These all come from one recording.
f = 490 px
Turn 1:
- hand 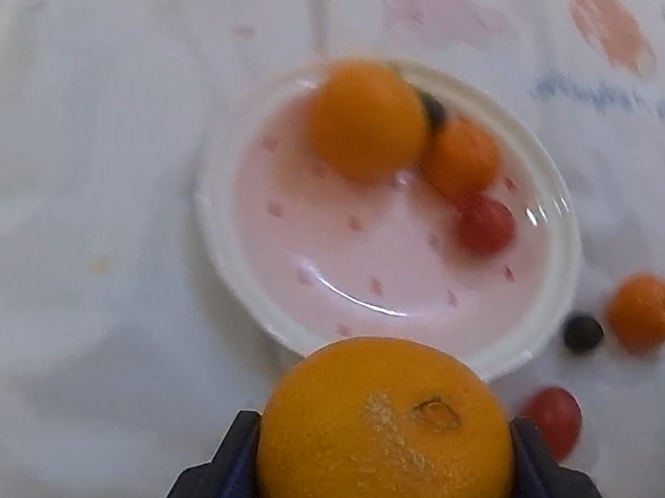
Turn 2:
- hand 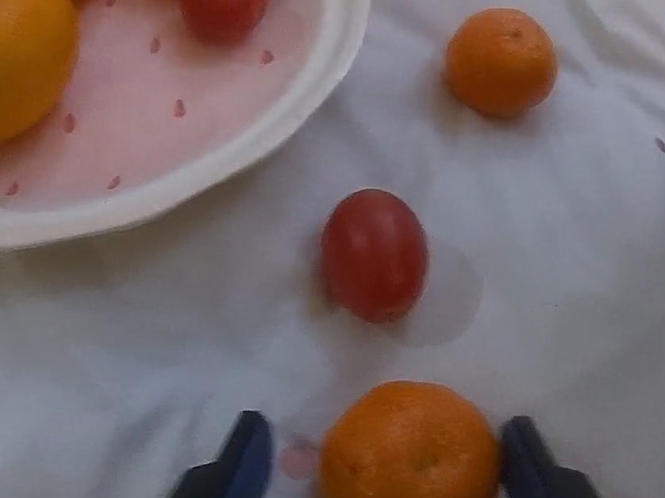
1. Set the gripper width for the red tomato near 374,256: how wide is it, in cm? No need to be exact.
3 cm
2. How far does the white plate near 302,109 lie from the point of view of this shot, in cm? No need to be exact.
13 cm
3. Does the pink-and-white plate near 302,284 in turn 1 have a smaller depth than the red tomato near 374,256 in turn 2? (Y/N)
N
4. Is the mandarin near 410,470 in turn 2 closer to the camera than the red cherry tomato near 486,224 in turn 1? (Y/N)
Y
